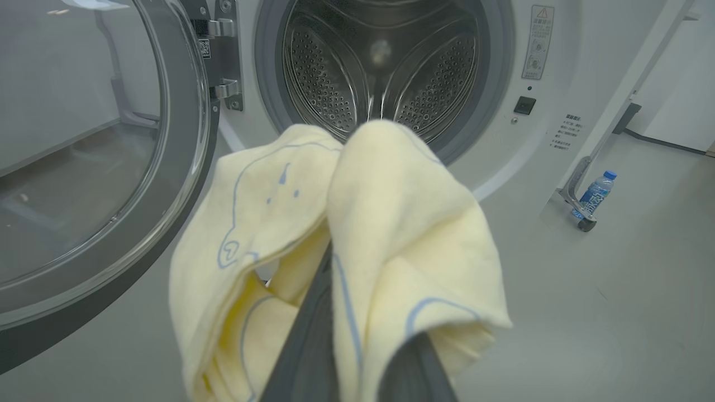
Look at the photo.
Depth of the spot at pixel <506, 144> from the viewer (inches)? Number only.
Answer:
15.0
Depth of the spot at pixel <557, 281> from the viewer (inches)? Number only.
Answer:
29.5
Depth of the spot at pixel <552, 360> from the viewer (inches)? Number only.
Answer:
21.6
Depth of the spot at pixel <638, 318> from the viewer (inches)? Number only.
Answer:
26.5
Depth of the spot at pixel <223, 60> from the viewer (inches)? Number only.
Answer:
13.3
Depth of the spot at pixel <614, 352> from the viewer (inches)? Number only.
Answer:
23.1
